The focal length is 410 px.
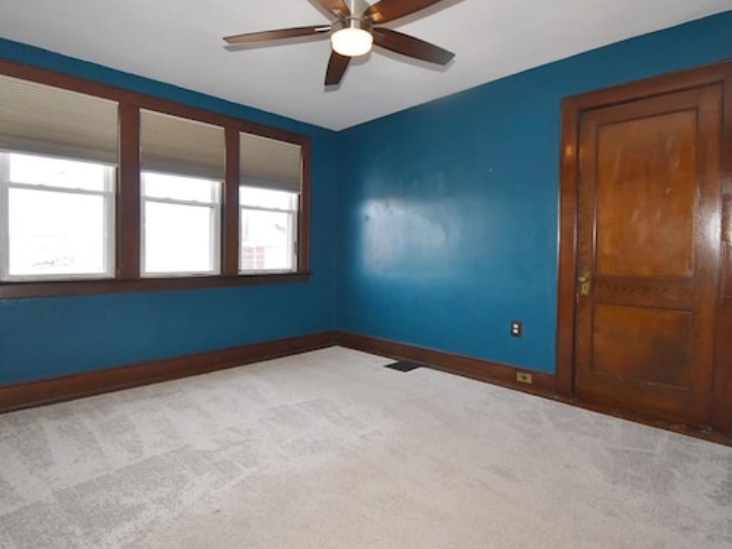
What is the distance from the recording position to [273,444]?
7.84 feet

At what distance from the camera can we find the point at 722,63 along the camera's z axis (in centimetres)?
254

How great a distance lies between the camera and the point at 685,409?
2752 mm

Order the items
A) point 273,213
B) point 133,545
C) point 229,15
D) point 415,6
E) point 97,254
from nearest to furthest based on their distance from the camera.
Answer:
point 133,545 → point 415,6 → point 229,15 → point 97,254 → point 273,213

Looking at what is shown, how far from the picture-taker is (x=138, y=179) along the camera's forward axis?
3.37 metres

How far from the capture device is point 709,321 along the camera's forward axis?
265cm

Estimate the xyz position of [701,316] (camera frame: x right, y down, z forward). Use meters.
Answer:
(2.13, 0.26, 2.68)

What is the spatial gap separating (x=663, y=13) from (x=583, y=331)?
7.08 ft

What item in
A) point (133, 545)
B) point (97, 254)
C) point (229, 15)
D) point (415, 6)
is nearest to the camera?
point (133, 545)

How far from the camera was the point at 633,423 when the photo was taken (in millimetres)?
2820

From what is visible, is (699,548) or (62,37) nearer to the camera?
(699,548)

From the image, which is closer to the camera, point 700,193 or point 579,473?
point 579,473

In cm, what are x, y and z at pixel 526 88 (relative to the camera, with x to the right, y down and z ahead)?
(133, -155, 339)

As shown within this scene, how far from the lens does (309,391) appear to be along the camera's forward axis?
3300 mm

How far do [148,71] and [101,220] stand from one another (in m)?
1.30

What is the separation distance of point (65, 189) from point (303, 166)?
2379mm

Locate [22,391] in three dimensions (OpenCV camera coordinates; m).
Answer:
(-2.48, 0.84, 2.86)

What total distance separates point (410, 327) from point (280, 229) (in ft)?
6.02

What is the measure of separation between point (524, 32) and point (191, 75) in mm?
2644

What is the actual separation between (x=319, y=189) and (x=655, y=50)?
3322 mm

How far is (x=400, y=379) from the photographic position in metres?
3.66

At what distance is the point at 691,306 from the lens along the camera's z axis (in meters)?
2.72

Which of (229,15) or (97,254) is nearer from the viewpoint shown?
(229,15)
